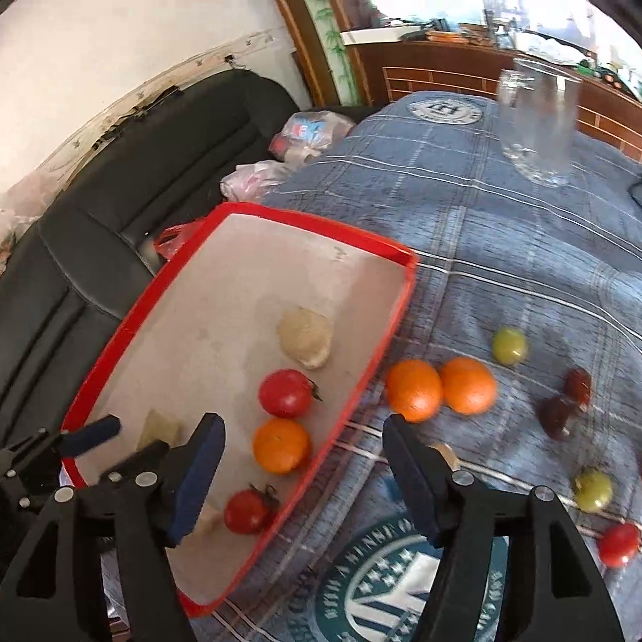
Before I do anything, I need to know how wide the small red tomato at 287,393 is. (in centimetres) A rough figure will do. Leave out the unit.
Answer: 3
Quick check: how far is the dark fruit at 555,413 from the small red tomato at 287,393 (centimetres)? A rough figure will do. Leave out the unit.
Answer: 17
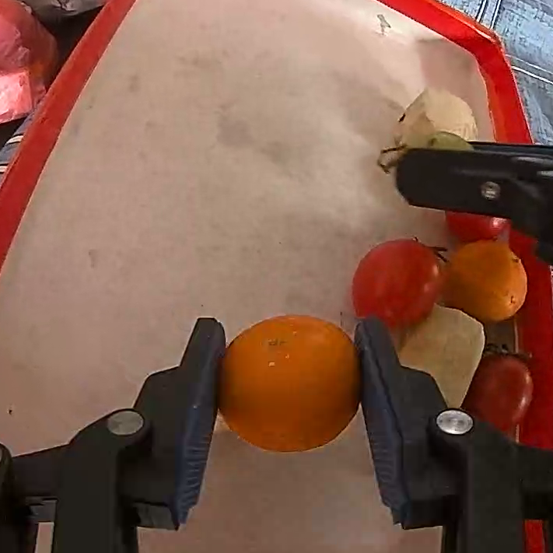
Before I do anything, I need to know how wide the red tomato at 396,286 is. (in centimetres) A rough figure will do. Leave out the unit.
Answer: 3
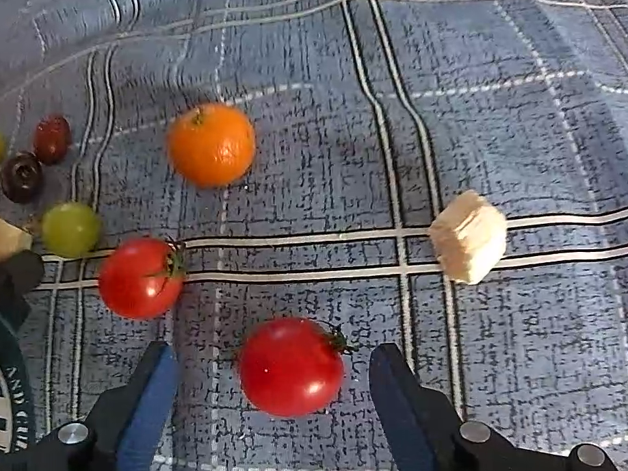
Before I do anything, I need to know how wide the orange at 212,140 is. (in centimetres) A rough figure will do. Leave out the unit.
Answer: 4
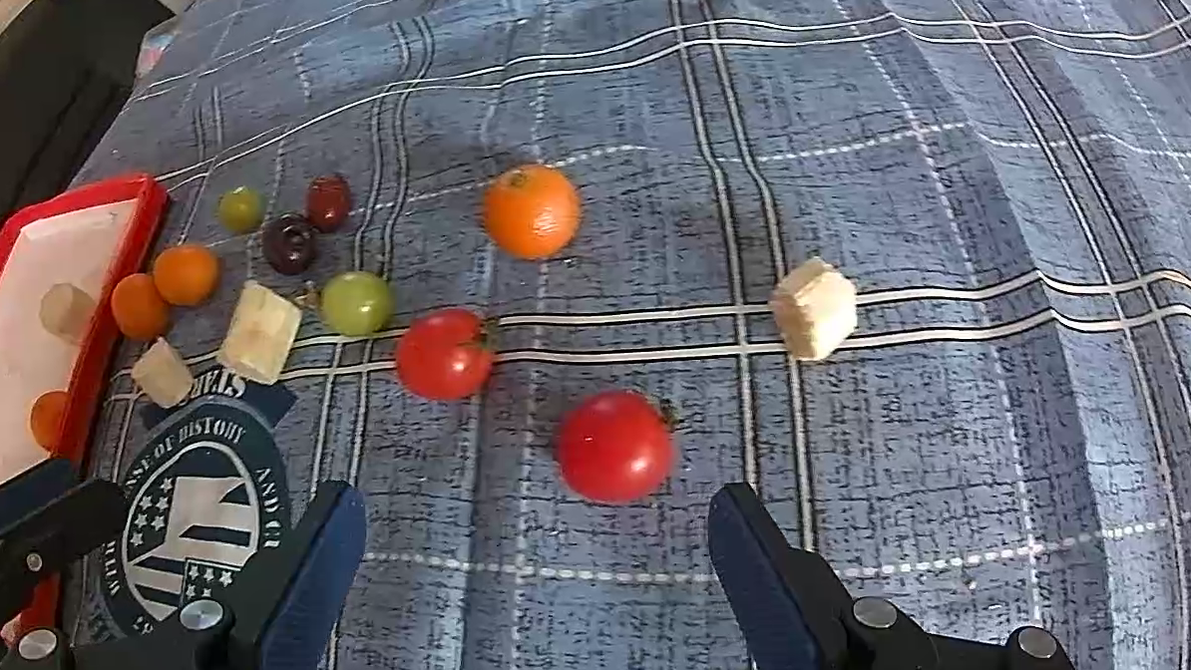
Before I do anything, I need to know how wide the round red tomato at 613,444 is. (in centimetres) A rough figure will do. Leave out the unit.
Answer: 3
